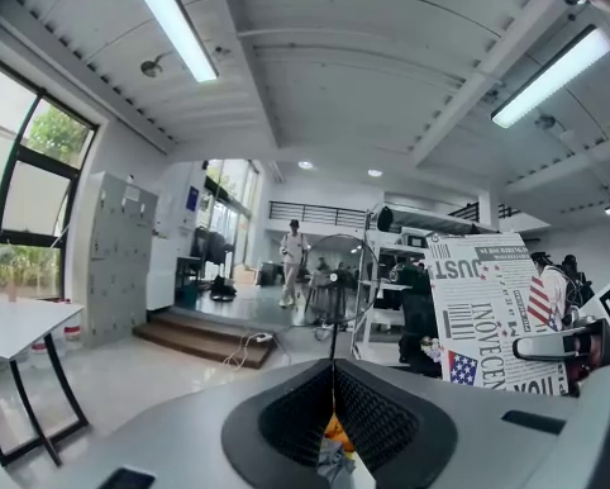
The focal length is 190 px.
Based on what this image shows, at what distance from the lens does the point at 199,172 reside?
3849 mm

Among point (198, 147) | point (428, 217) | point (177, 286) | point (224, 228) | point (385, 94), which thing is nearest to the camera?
point (385, 94)

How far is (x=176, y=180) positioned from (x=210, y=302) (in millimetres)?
2298

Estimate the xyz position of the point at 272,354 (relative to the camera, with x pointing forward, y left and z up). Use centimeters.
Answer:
(214.4, 42.9, -133.7)

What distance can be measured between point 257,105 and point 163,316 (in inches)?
116.65

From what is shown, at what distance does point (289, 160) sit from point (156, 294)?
106.99 inches

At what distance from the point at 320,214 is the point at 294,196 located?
976 millimetres

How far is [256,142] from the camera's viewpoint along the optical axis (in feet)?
8.836

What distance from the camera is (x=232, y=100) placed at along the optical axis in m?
1.996

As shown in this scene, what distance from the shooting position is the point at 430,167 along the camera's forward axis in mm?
2408

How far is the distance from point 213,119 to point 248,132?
54.7cm

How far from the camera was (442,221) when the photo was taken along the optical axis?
190.2cm

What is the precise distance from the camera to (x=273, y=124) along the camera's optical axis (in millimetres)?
2252

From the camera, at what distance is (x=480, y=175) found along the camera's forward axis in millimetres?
2299

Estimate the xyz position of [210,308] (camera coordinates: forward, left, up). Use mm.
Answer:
(2881, 1541, -997)

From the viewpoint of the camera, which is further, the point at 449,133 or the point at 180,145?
the point at 180,145

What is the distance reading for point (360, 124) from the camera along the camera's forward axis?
83.50 inches

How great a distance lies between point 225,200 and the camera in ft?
17.731

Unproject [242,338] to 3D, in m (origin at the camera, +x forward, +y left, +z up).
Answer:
(2.123, 0.780, -1.116)

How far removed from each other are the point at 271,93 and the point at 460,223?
2.582m

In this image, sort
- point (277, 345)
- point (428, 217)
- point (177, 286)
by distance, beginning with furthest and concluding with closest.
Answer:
1. point (177, 286)
2. point (277, 345)
3. point (428, 217)

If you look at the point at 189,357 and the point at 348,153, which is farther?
the point at 348,153

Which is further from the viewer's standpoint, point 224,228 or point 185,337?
point 224,228
